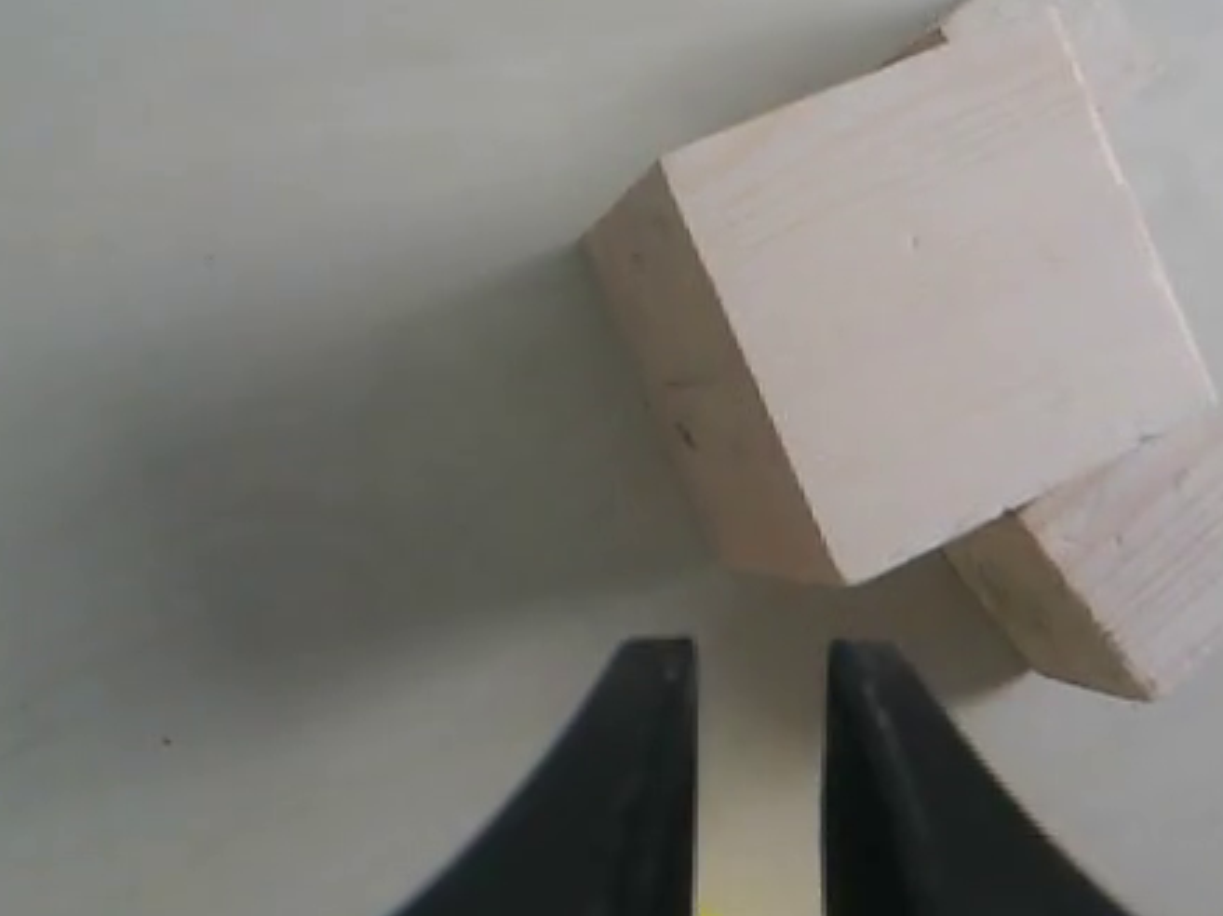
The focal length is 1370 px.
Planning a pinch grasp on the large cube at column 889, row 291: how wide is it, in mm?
roughly 101 mm
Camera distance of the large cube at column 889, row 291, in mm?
231 mm from the camera.
